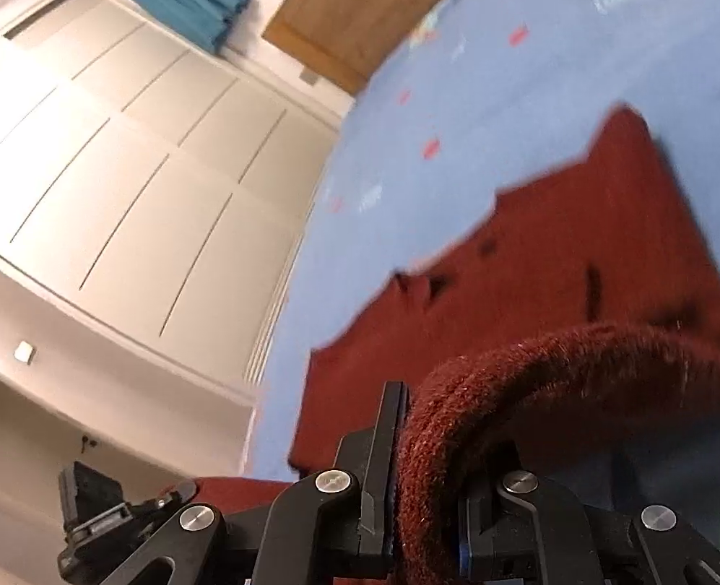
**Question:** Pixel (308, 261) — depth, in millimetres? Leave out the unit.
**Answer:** 1041

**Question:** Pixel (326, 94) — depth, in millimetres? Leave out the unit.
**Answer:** 1984

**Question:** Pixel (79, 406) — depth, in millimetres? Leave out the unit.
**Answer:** 1495

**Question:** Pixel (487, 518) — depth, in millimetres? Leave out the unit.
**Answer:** 67

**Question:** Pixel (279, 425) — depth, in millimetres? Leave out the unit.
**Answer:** 723

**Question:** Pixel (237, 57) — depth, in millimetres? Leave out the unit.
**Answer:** 1883

